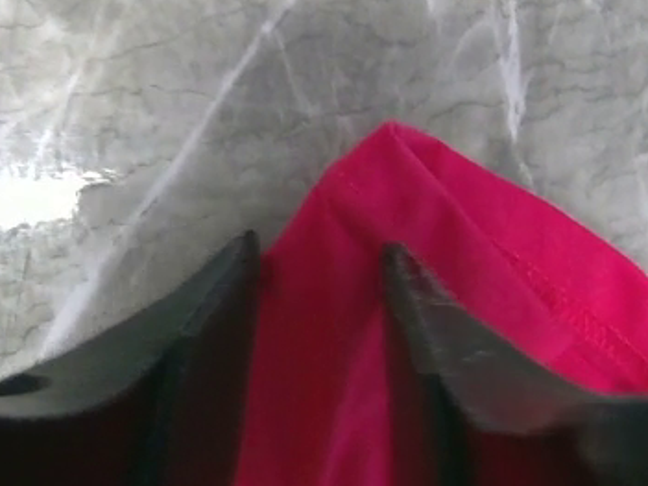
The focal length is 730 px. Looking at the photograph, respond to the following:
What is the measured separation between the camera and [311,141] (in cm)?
15.6

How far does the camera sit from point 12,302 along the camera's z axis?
148 millimetres

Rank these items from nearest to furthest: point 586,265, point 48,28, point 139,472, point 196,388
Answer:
point 139,472 → point 196,388 → point 48,28 → point 586,265

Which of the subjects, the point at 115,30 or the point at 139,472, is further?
the point at 115,30

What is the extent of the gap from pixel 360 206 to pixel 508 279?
1.41 inches

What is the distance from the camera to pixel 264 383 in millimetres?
154

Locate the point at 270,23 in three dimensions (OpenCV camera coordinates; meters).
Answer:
(-0.011, -0.047, 0.151)

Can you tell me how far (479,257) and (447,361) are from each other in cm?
7.0

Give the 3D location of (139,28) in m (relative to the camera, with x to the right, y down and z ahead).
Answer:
(-0.038, -0.044, 0.146)

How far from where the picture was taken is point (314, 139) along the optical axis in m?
0.156

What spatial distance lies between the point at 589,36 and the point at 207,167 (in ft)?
0.310

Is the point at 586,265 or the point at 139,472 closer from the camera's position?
the point at 139,472

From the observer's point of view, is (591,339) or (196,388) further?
(591,339)

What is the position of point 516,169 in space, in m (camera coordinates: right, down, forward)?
(0.045, -0.017, 0.165)

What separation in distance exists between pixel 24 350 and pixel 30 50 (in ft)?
0.197

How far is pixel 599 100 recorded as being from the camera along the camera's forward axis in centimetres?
16.8

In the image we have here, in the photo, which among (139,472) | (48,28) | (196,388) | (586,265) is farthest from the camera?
(586,265)

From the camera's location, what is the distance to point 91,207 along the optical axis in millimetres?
149

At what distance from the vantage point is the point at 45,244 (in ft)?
0.485

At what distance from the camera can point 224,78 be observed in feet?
0.494

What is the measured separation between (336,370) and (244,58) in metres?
0.068

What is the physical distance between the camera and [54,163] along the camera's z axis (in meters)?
0.146

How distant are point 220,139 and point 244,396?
0.052m
